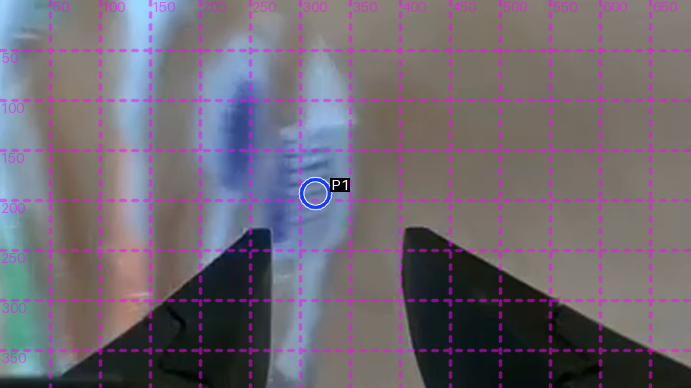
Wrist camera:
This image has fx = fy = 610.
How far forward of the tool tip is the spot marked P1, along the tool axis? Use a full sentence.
Projected onto the approach axis, the distance from the fingertips to the spot marked P1 comes to 24 millimeters.

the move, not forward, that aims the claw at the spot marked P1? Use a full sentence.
Lining the jaws up with the spot marked P1 requires a translation of 2 millimeters left and 0 millimeters up.

